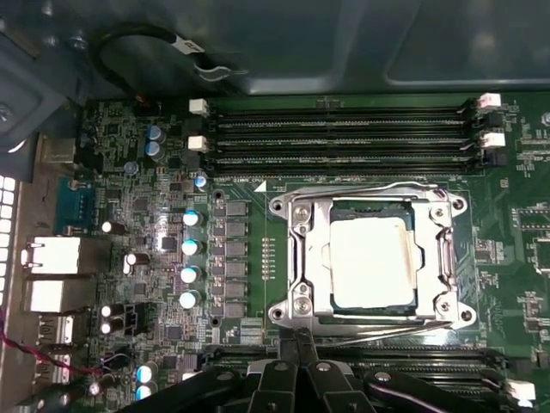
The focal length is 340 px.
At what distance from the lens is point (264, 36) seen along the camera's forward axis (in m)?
0.15

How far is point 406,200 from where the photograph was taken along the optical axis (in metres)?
0.17

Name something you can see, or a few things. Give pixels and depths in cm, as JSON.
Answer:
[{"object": "cpu cover", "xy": [297, 258], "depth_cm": 17.1}]

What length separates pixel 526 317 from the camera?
167 mm

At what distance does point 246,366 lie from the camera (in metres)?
0.17

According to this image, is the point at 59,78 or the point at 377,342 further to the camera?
the point at 377,342

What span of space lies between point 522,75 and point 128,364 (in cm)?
25.0

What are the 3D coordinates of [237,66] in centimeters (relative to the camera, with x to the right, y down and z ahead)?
(-1.9, -7.2, 17.1)

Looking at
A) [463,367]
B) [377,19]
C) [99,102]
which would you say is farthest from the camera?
[99,102]

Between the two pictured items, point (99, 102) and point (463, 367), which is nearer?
point (463, 367)

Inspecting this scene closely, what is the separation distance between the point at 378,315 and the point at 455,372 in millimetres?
45

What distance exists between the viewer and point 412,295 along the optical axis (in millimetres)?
164

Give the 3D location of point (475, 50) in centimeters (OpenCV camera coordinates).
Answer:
(9.2, -7.3, 15.3)

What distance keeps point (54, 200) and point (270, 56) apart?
131 mm

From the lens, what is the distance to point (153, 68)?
0.17m

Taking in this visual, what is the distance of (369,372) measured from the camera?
109 mm

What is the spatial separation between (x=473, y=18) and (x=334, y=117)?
0.241 feet

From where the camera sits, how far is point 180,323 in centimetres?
17.5
